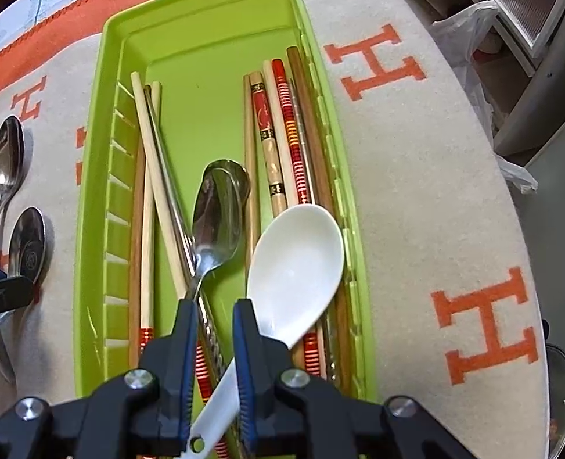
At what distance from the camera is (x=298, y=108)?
0.175m

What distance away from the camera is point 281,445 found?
0.068 m

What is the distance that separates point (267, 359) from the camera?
9.0cm

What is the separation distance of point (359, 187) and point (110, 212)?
0.119 m

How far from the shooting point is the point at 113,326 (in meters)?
0.143

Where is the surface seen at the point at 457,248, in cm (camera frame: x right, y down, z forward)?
(8.0, 0.9, 14.8)

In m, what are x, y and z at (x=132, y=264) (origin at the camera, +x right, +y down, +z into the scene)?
(-0.073, 0.018, 0.162)

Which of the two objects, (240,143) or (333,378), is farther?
(240,143)

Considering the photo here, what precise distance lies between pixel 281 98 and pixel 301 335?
4.63 inches

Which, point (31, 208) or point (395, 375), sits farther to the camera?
point (31, 208)

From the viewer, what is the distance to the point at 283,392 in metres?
0.077

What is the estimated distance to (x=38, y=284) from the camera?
0.183 m

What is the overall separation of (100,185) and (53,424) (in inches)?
4.72

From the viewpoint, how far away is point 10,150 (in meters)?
0.199

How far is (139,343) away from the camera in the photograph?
0.500 feet

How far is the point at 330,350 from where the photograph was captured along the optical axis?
0.143 metres

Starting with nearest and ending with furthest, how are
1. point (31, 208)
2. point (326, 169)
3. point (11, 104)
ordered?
1. point (326, 169)
2. point (31, 208)
3. point (11, 104)

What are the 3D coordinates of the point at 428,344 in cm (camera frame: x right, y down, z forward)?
(6.6, 5.0, 14.3)

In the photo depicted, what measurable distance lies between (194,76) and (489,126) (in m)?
0.639

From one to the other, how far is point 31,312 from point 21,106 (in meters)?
0.181

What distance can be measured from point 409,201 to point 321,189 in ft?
0.137

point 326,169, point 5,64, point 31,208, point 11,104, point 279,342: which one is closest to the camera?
point 279,342

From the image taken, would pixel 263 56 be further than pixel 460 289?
Yes
